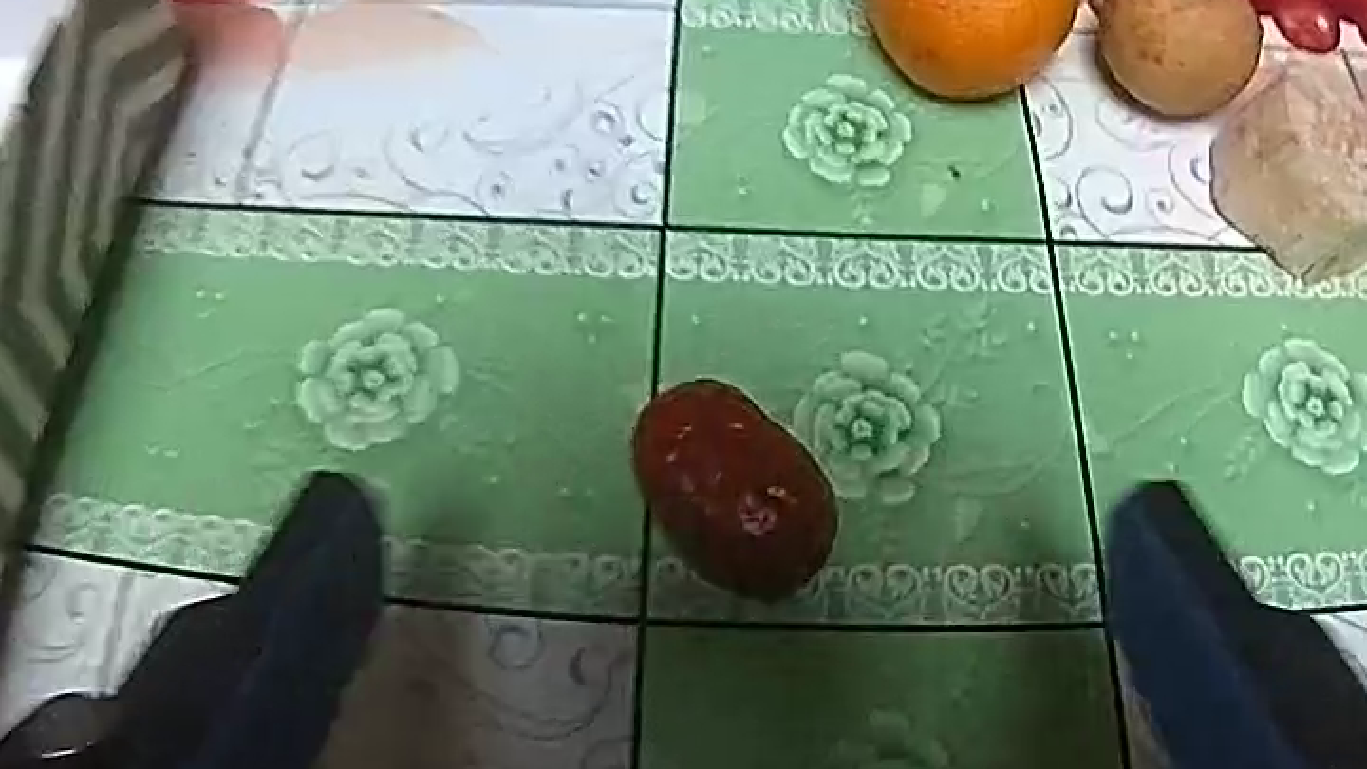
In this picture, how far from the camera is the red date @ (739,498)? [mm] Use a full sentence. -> Along the camera's viewing axis, the red date @ (739,498) is 131 millimeters out.
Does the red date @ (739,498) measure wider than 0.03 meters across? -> no
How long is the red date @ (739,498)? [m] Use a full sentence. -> Measured along its longest side, the red date @ (739,498) is about 0.028 meters.
